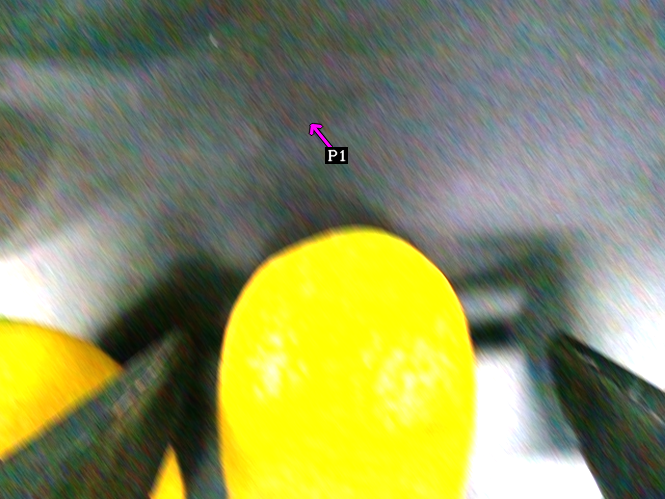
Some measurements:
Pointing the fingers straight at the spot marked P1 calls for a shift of 14 millimeters left and 42 millimeters up.
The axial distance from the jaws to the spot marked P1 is 46 millimeters.
